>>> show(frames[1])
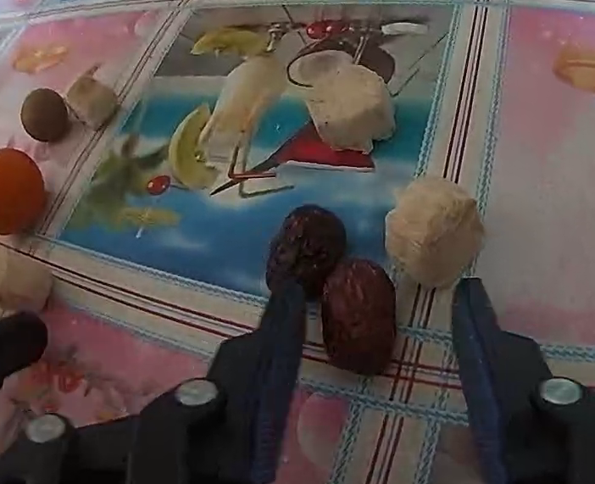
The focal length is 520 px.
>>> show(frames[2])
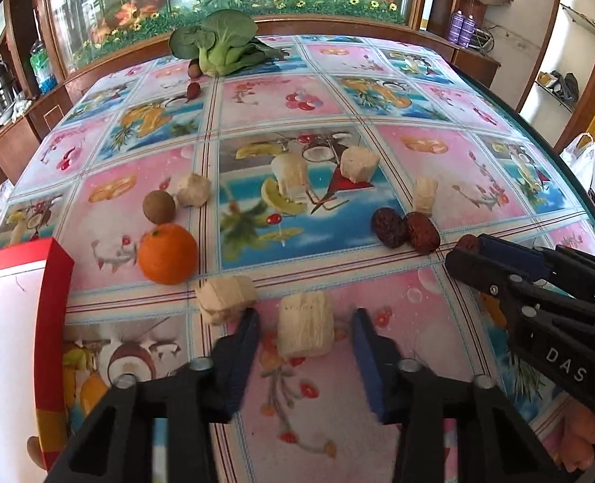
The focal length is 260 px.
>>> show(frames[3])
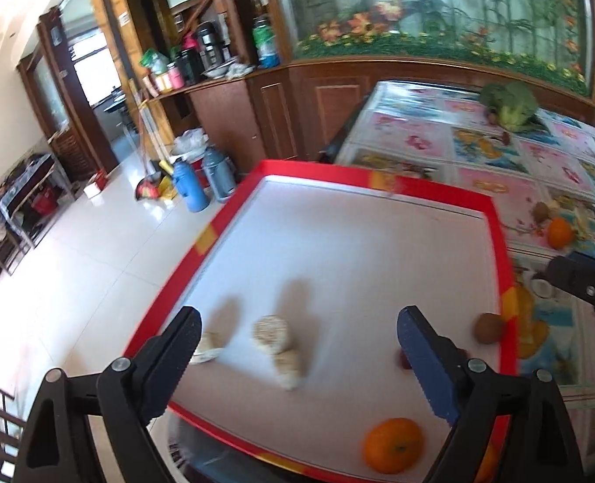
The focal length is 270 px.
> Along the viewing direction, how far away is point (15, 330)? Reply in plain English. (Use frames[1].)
Point (15, 330) is at a depth of 14.4 centimetres.
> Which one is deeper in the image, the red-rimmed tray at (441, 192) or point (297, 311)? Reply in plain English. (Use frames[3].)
Checking point (297, 311) against the red-rimmed tray at (441, 192), the farther from the camera turns out to be the red-rimmed tray at (441, 192).
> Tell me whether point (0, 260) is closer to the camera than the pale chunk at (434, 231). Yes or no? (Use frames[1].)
no
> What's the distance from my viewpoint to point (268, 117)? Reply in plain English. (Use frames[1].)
By my estimate, point (268, 117) is 18.1 centimetres from the camera.
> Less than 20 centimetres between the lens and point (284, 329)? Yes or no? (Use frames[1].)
yes
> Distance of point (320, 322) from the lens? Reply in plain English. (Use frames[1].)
The camera's distance to point (320, 322) comes out to 13.7 centimetres.
